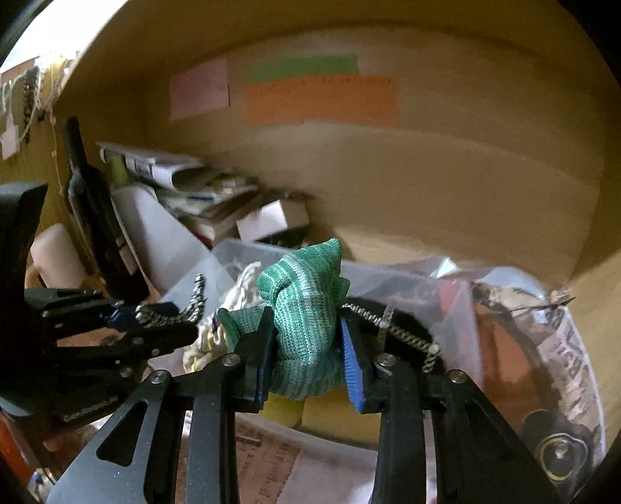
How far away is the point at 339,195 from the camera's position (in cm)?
30.5

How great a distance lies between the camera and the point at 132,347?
9.6cm

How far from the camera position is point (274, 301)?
11.8cm

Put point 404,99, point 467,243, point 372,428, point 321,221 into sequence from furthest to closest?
point 321,221 → point 467,243 → point 404,99 → point 372,428

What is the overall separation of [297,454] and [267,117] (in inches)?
14.65

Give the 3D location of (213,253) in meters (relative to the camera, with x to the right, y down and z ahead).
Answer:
(-0.096, -0.002, 0.237)

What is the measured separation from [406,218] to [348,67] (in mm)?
200

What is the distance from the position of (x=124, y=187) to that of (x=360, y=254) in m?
0.35

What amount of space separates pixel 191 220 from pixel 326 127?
0.670 feet

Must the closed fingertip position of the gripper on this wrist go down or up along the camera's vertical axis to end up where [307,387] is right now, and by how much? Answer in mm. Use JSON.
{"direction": "down", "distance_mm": 27}

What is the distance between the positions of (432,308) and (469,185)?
5.93 inches

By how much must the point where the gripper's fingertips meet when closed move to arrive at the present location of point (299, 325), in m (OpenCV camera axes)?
(-0.004, -0.005, -0.026)

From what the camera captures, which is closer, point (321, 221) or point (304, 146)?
point (304, 146)

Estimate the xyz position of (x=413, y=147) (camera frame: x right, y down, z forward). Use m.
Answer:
(0.123, -0.124, 0.232)

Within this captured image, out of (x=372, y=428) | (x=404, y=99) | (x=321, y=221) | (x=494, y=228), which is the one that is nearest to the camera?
(x=372, y=428)

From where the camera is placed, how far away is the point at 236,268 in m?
0.27

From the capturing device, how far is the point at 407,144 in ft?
0.77

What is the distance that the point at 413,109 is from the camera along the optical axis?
8.20 inches

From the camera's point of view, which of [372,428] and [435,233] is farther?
[435,233]

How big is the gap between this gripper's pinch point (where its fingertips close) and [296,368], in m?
0.03

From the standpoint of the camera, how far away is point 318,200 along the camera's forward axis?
1.052ft

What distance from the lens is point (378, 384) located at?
7.1 cm

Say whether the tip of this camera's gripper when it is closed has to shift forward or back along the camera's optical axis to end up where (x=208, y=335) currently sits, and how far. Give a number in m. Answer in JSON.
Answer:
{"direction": "forward", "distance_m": 0.068}

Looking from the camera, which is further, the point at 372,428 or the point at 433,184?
the point at 433,184

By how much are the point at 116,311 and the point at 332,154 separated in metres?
0.28

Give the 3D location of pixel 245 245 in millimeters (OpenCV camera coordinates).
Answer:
(-64, -11, 249)

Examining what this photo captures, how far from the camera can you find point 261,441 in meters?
0.14
